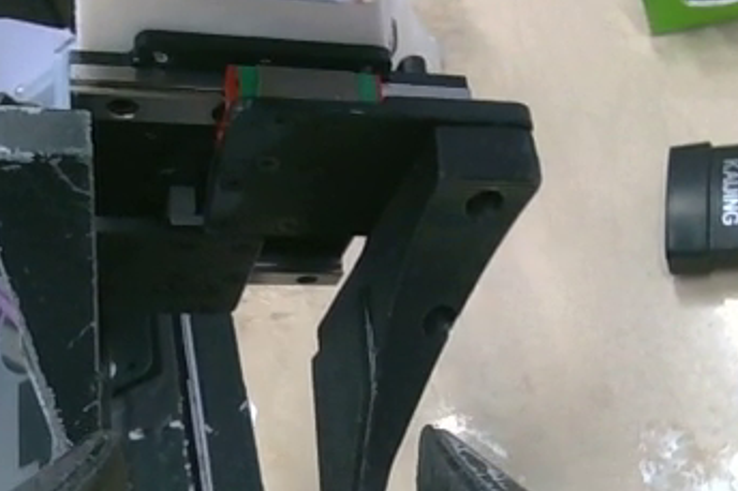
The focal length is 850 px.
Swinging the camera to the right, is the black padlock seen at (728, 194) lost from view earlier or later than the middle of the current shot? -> later
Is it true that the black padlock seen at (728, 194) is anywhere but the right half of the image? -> no
